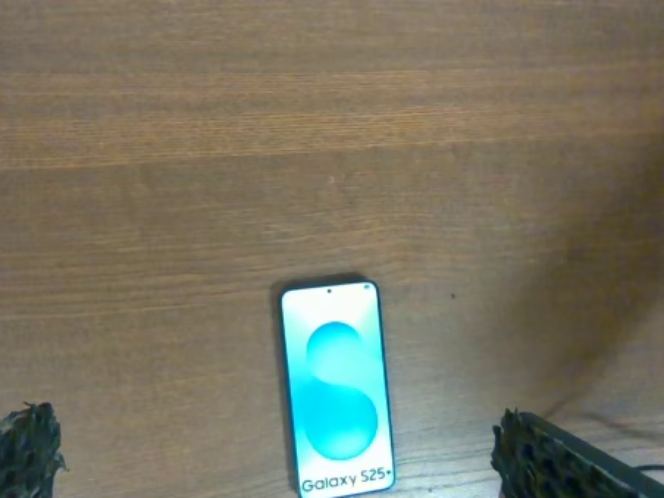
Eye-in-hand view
I need to line up with the phone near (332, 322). How far sideways (centimeters)? Roughly is fine. right by 3
Moving forward 50 cm along where it's aimed, does the hand stay short of the phone? Answer yes or no. no
